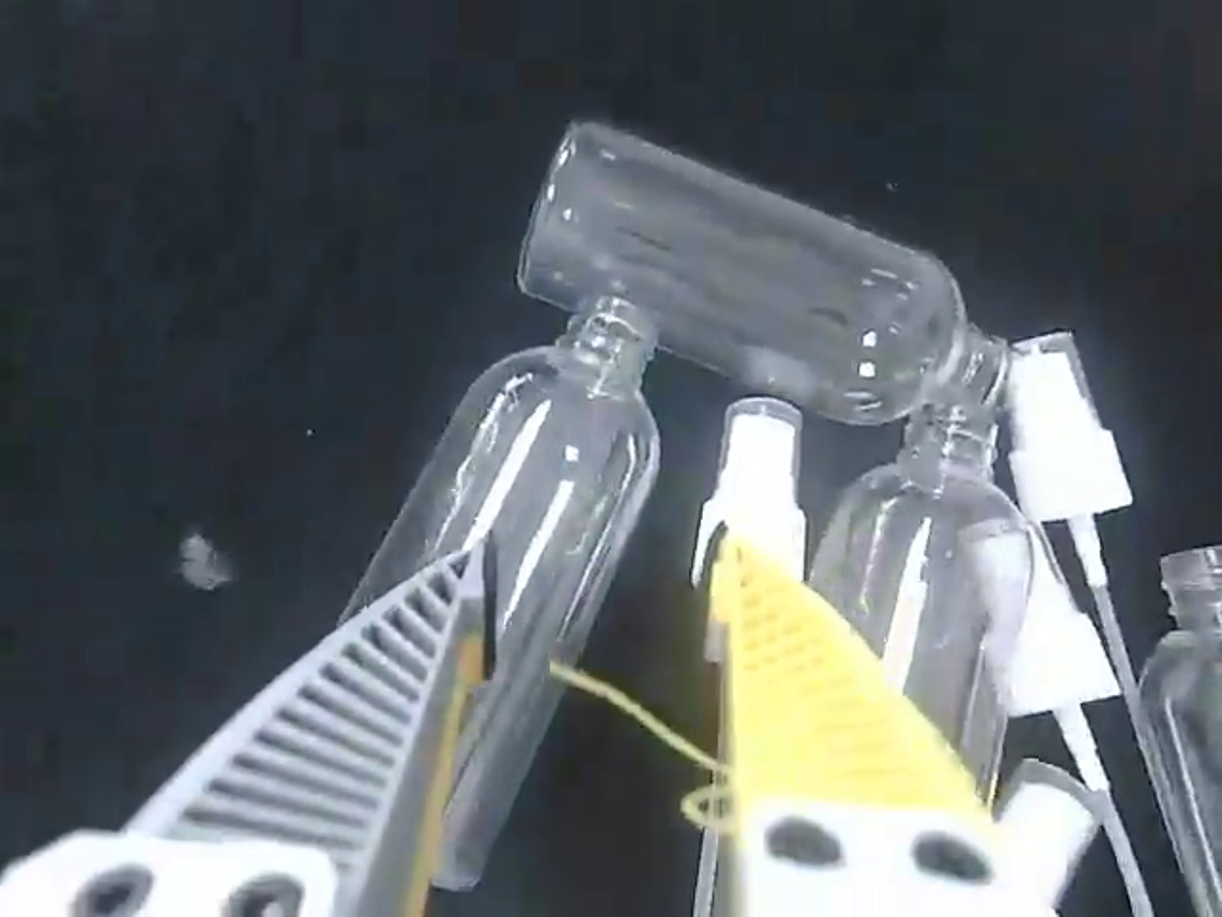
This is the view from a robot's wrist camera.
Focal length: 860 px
How much jaw opening does the crosswise bottle at (745,277) require in cm? Tell me briefly.
Answer: Width-wise, the crosswise bottle at (745,277) comes in at 3.9 centimetres.
what is distance of the bare bottle at (526,488) to the camera
Report lengths in cm. Answer in a sentence.
Answer: Looking through the camera, the bare bottle at (526,488) is about 15.9 centimetres away.
The crosswise bottle at (745,277): how long in cm? Answer in a sentence.
Answer: The overall length of the crosswise bottle at (745,277) works out to 9.4 centimetres.
Roughly how far is the bare bottle at (526,488) from the crosswise bottle at (745,277) in the actual scene in cm? Answer in a sentence.
Answer: Measured point to point, the bare bottle at (526,488) and the crosswise bottle at (745,277) are 6.5 centimetres apart.
Estimate how far from the lens the crosswise bottle at (745,277) is. Report lengths in cm. Answer in a sentence.
Answer: In camera coordinates, the crosswise bottle at (745,277) has a depth of 18.0 centimetres.
